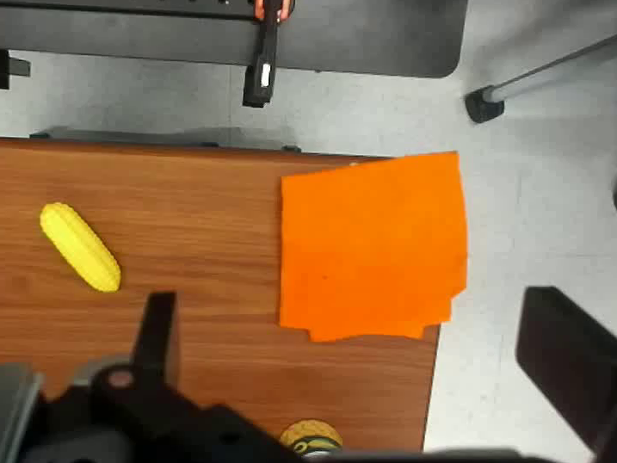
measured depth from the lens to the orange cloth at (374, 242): 21.8 in
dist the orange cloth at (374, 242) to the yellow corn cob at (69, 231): 10.3 in
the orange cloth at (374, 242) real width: 6.5 in
